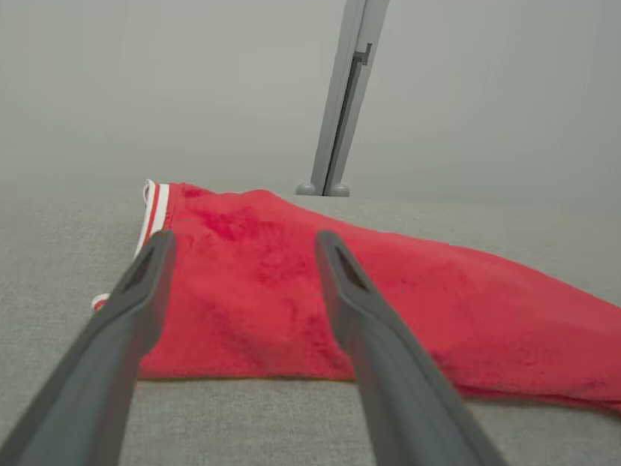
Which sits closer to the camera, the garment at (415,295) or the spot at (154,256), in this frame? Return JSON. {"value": "spot at (154,256)"}
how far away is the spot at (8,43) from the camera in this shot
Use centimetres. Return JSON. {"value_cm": 49.7}
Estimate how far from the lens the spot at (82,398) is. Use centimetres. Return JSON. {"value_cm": 6.0}
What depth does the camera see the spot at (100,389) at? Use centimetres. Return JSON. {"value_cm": 6.3}
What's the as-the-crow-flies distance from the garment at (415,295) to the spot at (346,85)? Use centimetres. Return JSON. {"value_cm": 52.6}
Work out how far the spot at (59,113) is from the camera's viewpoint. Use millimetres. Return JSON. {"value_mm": 572}
